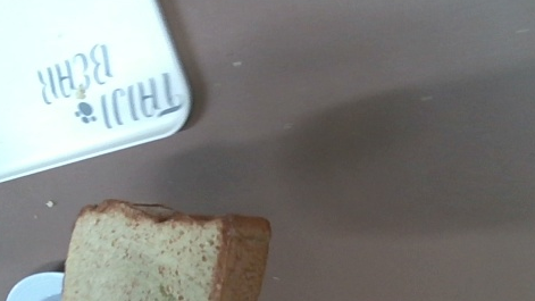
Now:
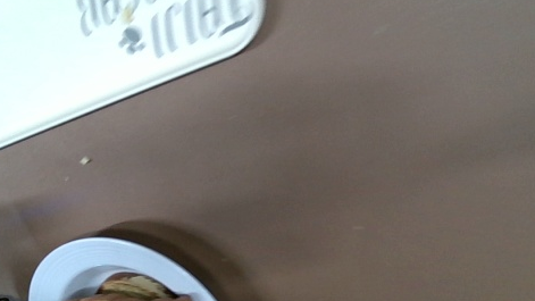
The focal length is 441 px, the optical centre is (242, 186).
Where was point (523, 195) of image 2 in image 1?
[406, 264]
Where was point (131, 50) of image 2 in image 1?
[85, 120]
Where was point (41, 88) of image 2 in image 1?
[11, 143]
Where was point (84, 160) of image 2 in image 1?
[50, 204]
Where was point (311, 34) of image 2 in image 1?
[233, 123]
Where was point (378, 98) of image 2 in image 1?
[289, 178]
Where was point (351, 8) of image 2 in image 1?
[264, 105]
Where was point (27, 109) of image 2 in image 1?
[0, 159]
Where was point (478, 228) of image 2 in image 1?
[372, 287]
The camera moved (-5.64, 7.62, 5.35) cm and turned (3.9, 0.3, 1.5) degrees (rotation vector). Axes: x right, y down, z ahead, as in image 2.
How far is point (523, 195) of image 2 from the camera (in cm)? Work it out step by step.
Same point in image 1: (406, 264)
Lens distortion: small
Without the rotation = (406, 264) rotated by (-3.9, -0.3, -1.5) degrees = (408, 291)
Disparity in x = 408 - 523 = -115 px
Pixels from centre = 408 - 242 = 166 px
Depth = (focal length × move right - pixels from centre × move ahead) / disparity = (441 × (-5.64) - 166 × 5.35) / (-115) = (-2487.24 - 888.1) / (-115) = -3375.34 / (-115) = 29.4 cm
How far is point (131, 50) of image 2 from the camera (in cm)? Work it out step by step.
Same point in image 1: (85, 120)
Lens distortion: small
Without the rotation = (85, 120) rotated by (-3.9, -0.3, -1.5) degrees = (82, 154)
Disparity in y = 154 - 50 = 104 px
Pixels from centre = 154 - 186 = -32 px
Depth = (focal length × move down - pixels from centre × move ahead) / disparity = (441 × 7.62 - (-32) × 5.35) / 104 = (3360.42 - (-171.2)) / 104 = 3531.62 / 104 = 34.0 cm
